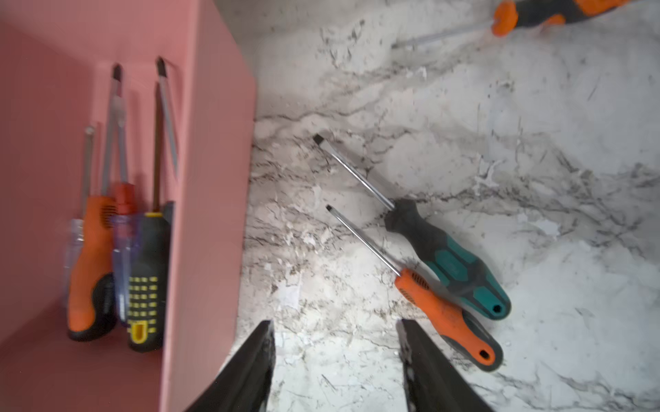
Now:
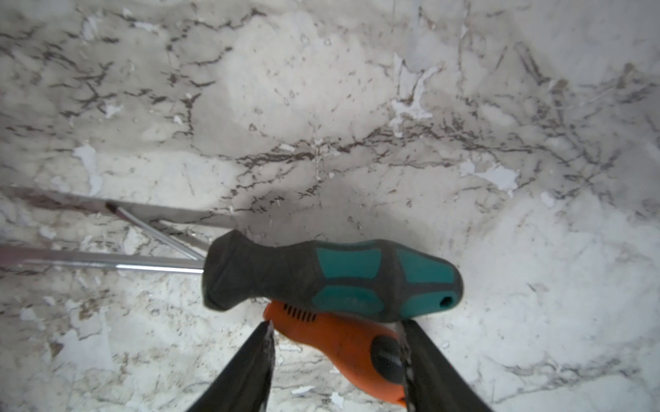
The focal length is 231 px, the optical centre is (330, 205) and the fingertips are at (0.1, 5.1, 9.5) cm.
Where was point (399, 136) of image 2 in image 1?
[478, 195]
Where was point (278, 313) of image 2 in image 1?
[408, 279]
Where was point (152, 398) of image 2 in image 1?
[312, 334]
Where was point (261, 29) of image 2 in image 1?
[407, 139]
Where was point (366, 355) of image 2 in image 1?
[460, 317]
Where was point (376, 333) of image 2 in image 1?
[463, 308]
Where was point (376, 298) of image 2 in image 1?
[466, 274]
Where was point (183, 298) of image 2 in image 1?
[343, 272]
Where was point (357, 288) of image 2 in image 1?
[459, 262]
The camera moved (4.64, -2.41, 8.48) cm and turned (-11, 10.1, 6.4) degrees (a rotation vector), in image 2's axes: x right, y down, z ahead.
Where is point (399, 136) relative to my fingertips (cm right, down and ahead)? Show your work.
In image 1: (478, 195)
Lens distortion: small
Corrected for the turn = (478, 195) rotated by (11, -10.1, -6.4) degrees = (425, 139)
Parallax in x = 425 - 399 = 26 px
Pixels from centre = 425 - 330 = 95 px
Depth = (focal length * move right - pixels from centre * move ahead) / parallax = (231 * 4.64 - 95 * 8.48) / 26 = (1071.84 - 805.6) / 26 = 266.24 / 26 = 10.2 cm
Right of the camera ~ 3.0 cm
Down from the camera ~ -2.8 cm
Offset = (right, down, depth) - fingertips = (3.0, -2.8, 10.2) - (0.1, 5.1, 9.5) = (2.9, -7.9, 0.7) cm
If I closed now, would that point be between the fingertips? no
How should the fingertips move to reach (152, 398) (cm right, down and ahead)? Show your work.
In image 1: (312, 334)
Lens distortion: small
Corrected for the turn = (312, 334) rotated by (11, -10.1, -6.4) degrees = (285, 286)
Parallax in x = 285 - 152 = 133 px
Pixels from centre = 285 - 330 = -45 px
Depth = (focal length * move right - pixels from centre * move ahead) / parallax = (231 * 4.64 - (-45) * 8.48) / 133 = (1071.84 - (-381.6)) / 133 = 1453.44 / 133 = 10.9 cm
Right of the camera ~ -8.4 cm
Down from the camera ~ 8.6 cm
Offset = (right, down, depth) - fingertips = (-8.4, 8.6, 10.9) - (0.1, 5.1, 9.5) = (-8.5, 3.5, 1.4) cm
If I closed now, would that point be between the fingertips? no
